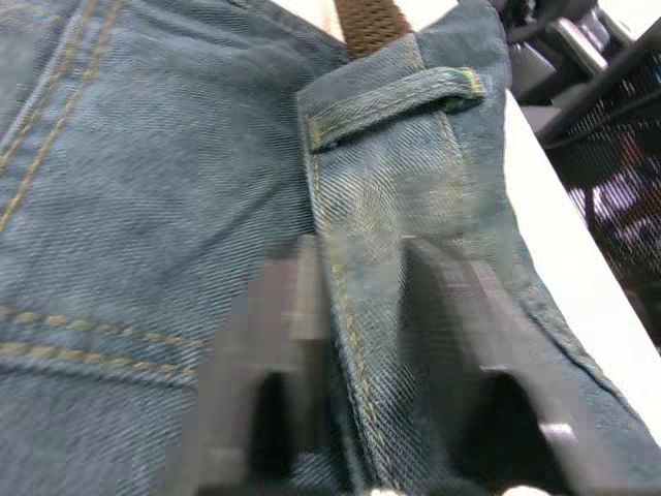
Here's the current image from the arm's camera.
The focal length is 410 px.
[INFO] point (339, 463) observed depth: 7.9 cm.
[INFO] point (108, 384) distance to camera: 7.7 cm.
[INFO] point (259, 174) camera depth: 11.8 cm.
[INFO] depth gap point (68, 259) vs point (474, 339): 2.2 cm.
[INFO] est. distance point (259, 174) to point (288, 175): 0.8 cm.
[INFO] point (288, 175) distance to camera: 12.0 cm.
[INFO] measured depth of point (409, 102): 11.7 cm.
